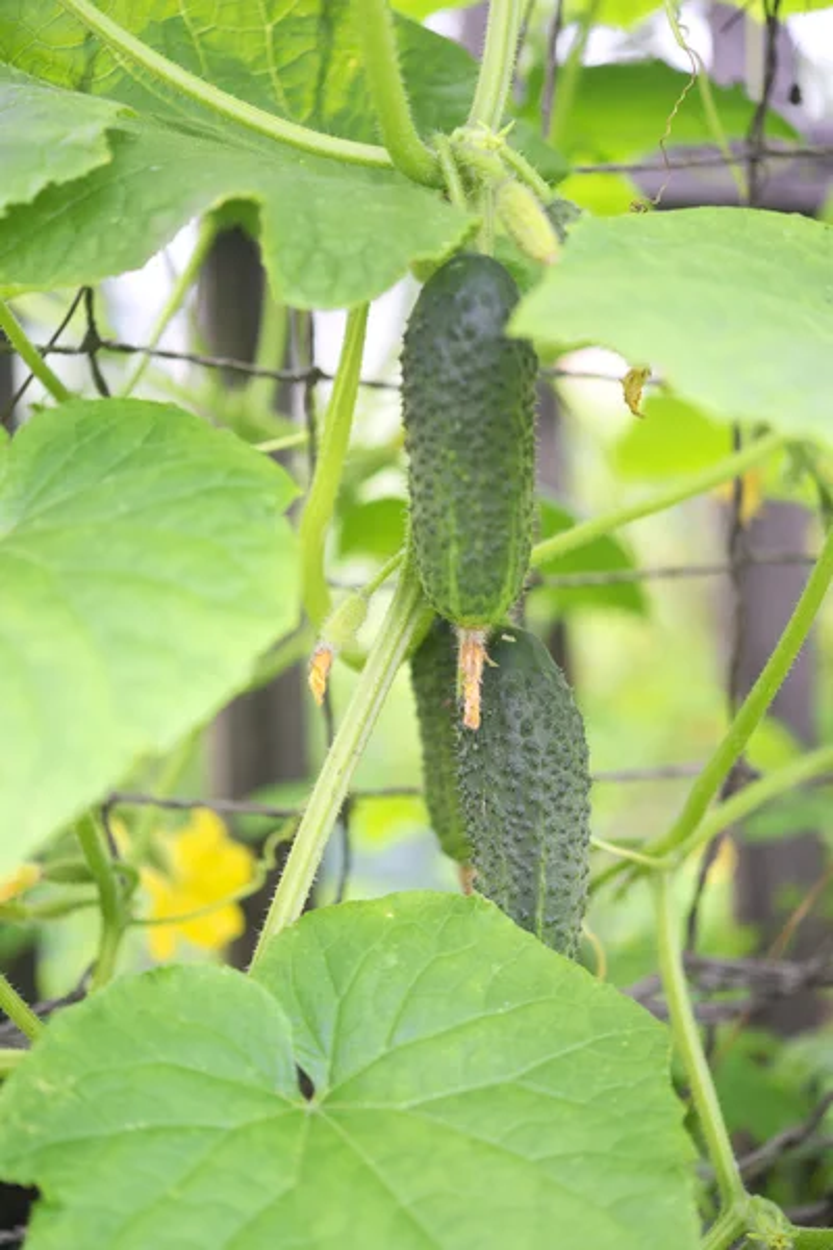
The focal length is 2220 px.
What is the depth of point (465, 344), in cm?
55.6
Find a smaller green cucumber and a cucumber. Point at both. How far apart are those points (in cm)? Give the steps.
Smaller green cucumber: pixel (529, 794), depth ≈ 61.2 cm
Cucumber: pixel (469, 442), depth ≈ 55.9 cm
Gap in the image plane ≈ 9.5 cm
Depth gap = 61.2 - 55.9 = 5.3 cm
Distance = √(gap in the image plane² + depth gap²) = √(9.5² + 5.3²) = 10.9 cm
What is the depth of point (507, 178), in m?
0.571
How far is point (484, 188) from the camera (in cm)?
57.8
